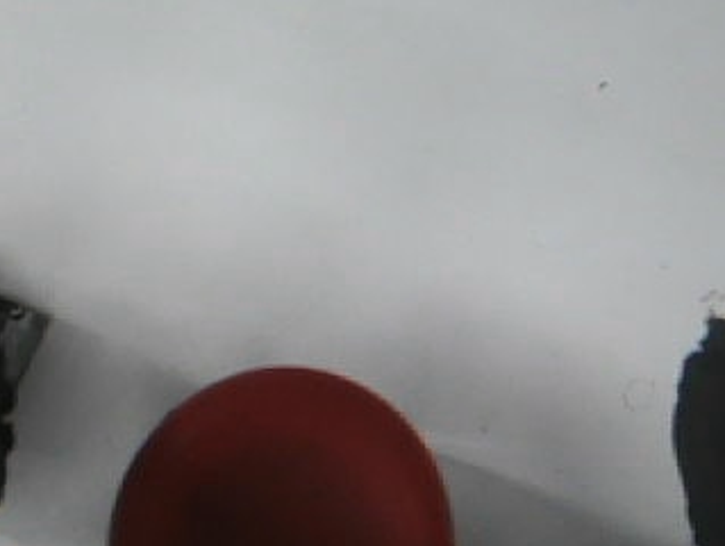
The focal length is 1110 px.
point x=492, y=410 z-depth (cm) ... 20
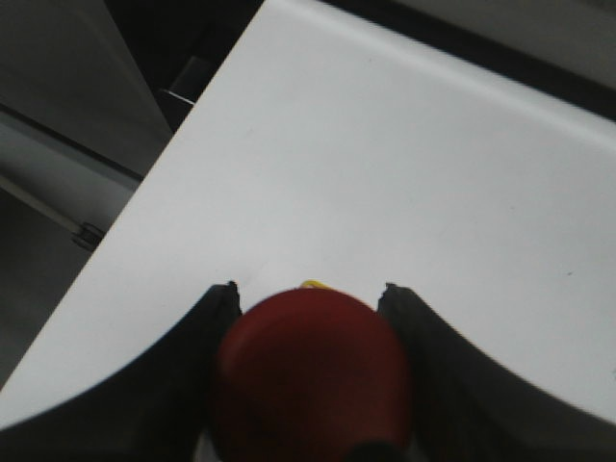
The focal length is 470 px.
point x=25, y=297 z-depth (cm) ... 92
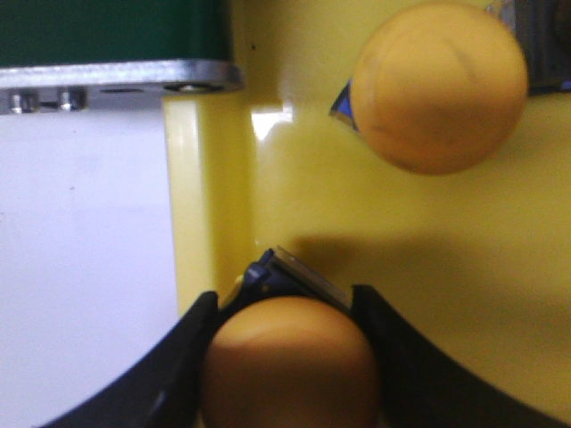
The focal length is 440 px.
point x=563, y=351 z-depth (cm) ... 18
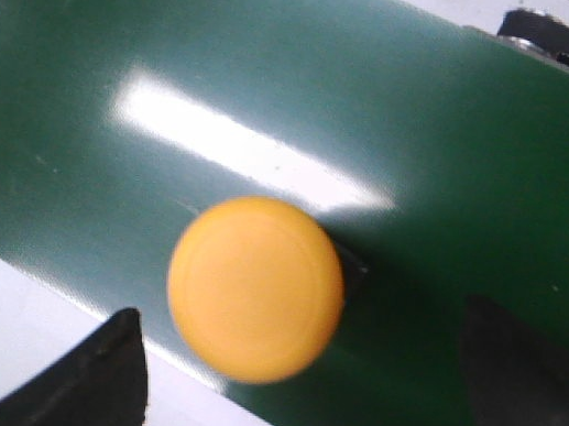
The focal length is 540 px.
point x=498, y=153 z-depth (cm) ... 18
